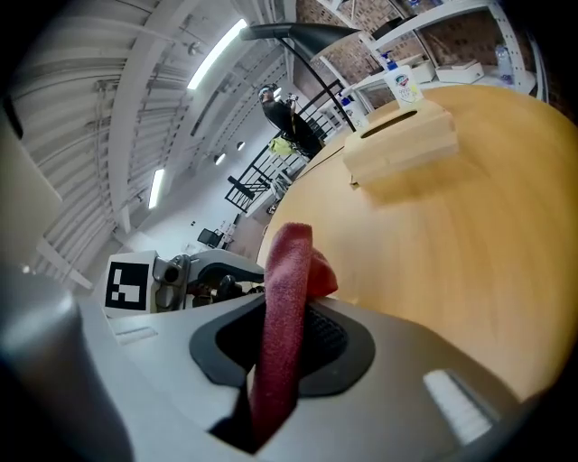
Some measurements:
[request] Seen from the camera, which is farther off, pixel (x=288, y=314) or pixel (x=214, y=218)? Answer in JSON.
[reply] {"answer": "pixel (x=214, y=218)"}
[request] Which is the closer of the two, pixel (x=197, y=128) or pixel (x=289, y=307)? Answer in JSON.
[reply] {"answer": "pixel (x=289, y=307)"}
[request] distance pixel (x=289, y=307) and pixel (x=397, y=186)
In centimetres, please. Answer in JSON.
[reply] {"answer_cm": 27.6}
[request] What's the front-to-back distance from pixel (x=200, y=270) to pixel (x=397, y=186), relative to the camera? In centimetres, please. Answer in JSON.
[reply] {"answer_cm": 6.7}
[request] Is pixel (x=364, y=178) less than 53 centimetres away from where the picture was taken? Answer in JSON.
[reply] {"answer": true}
